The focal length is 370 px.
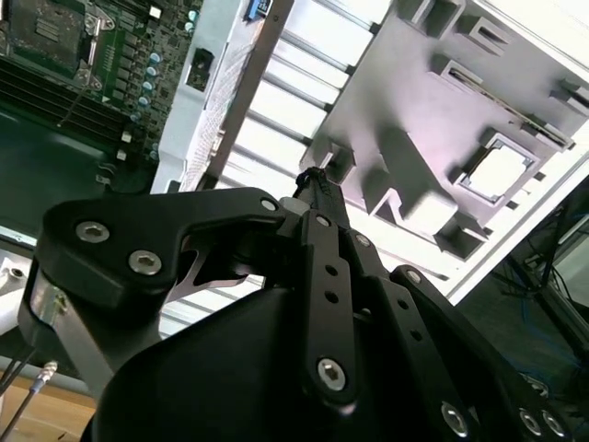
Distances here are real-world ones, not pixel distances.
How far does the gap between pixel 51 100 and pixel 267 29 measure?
0.703 ft

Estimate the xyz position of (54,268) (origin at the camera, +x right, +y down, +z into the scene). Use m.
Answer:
(-0.048, 0.010, 0.072)

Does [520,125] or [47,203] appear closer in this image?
[47,203]

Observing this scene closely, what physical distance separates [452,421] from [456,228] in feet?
1.261

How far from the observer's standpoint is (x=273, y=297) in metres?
0.088

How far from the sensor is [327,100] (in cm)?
35.2

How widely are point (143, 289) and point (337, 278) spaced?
47 millimetres

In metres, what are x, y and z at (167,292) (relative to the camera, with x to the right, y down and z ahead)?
(-0.026, 0.015, 0.075)

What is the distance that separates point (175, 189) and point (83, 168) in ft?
0.540

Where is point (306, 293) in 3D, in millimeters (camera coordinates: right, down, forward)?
(3, 17, 83)

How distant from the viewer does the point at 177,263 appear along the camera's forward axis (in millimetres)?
80

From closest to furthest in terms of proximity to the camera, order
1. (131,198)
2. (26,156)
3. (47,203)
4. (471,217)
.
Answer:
1. (131,198)
2. (47,203)
3. (26,156)
4. (471,217)

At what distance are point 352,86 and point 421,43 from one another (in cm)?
6.7

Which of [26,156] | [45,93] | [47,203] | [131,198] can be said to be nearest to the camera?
[131,198]

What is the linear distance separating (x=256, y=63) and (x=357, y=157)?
13.4 centimetres

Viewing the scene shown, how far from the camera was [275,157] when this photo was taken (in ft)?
1.261

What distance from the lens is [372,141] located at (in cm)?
36.5

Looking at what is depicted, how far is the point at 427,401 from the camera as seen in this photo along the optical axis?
6.7 centimetres

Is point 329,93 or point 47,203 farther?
point 329,93

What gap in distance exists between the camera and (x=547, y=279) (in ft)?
3.607

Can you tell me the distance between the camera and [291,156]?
384 mm

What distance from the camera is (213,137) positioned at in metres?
0.300

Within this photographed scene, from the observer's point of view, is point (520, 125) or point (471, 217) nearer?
point (520, 125)
